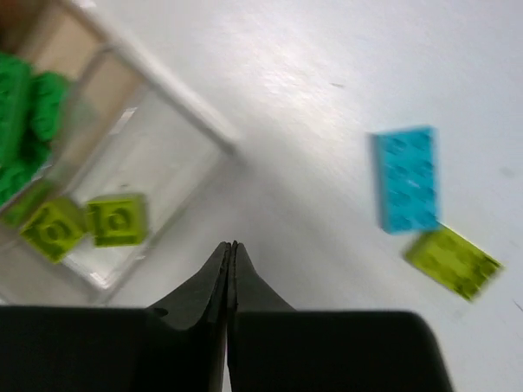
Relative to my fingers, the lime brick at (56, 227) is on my left.
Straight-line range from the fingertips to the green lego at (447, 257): 14.9 cm.
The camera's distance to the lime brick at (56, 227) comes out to 22.4 cm.
